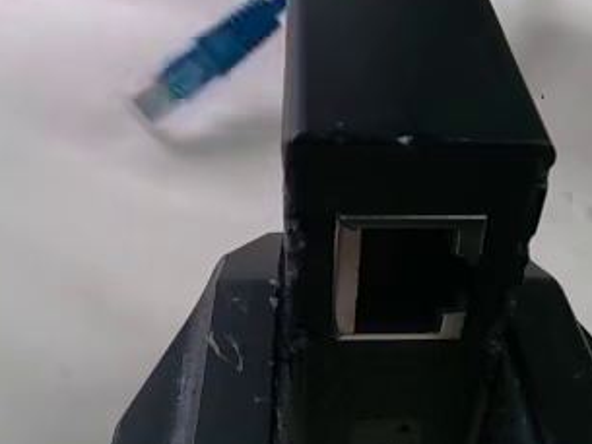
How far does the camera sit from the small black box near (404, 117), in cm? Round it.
About 6 cm.
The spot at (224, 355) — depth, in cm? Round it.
About 7 cm.
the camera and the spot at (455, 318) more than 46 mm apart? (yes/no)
Yes.
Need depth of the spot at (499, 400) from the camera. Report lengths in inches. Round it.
About 3 in.
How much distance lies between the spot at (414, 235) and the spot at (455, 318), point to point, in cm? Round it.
About 1 cm.
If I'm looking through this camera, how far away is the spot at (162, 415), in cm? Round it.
About 7 cm.
